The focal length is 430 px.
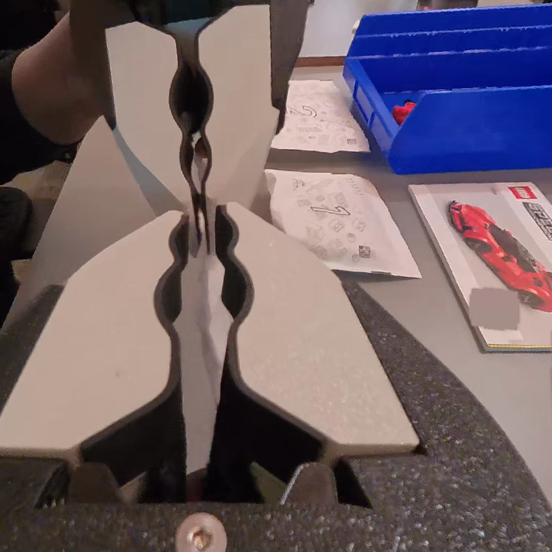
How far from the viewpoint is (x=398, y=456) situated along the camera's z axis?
69mm

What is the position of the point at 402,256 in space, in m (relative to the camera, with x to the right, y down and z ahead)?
(0.109, -0.021, 0.410)

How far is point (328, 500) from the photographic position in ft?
0.20

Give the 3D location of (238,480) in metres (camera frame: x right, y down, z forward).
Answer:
(-0.026, 0.125, 0.278)

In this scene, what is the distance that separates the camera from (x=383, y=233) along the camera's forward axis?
0.42 m

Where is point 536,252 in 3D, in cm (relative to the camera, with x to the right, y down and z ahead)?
(22.5, -2.5, 42.3)

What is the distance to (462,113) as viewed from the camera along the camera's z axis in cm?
43.5

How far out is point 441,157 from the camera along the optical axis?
0.48 metres

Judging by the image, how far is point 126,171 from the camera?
0.47 metres

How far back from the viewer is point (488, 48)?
1.949 feet

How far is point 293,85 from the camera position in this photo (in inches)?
23.82

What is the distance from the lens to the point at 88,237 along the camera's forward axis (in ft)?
1.32
